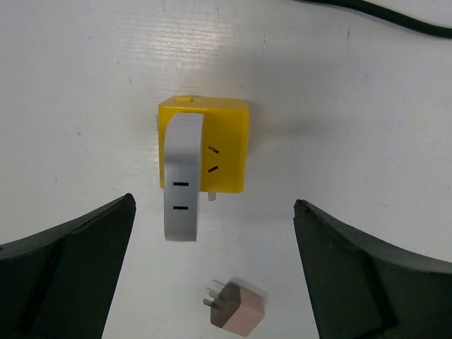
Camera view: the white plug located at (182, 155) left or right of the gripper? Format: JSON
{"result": "left"}
